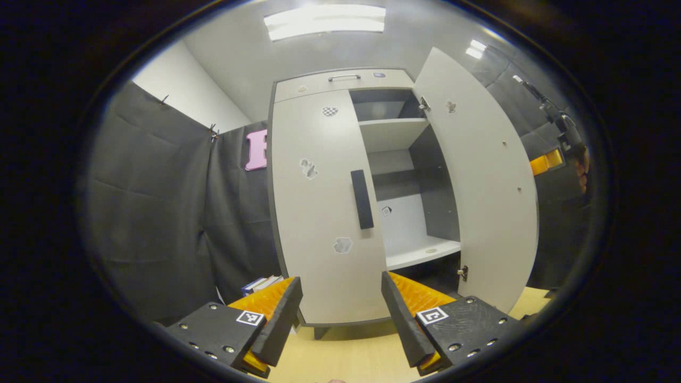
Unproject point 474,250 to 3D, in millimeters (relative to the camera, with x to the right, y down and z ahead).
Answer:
(372, 174, 336)

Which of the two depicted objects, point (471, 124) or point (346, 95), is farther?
point (346, 95)

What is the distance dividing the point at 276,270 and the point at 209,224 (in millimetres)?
651

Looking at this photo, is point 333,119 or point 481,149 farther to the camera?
point 333,119

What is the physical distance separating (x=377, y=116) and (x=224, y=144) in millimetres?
1261

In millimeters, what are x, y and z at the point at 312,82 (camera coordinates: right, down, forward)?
(-110, -499, 525)

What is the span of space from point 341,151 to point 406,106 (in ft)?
1.27

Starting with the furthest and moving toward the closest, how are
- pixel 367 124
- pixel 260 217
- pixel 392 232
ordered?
pixel 260 217
pixel 392 232
pixel 367 124

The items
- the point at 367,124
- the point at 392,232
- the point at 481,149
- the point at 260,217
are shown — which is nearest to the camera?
the point at 481,149

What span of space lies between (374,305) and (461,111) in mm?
658

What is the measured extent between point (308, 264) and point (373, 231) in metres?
0.20

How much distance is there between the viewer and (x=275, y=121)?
1.661 ft

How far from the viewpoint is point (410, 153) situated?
2.243 feet

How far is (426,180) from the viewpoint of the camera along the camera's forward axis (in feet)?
1.98

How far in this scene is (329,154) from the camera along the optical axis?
46.7cm

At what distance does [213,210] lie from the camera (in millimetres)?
1022

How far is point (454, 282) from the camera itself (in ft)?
1.37

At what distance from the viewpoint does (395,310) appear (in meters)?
0.09

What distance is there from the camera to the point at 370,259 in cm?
41.5

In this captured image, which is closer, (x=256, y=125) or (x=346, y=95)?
(x=346, y=95)

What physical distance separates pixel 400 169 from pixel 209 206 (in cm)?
131.9

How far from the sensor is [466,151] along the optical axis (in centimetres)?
34.2

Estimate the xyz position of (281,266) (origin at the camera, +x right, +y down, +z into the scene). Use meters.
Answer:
(-0.171, 0.240, 0.437)
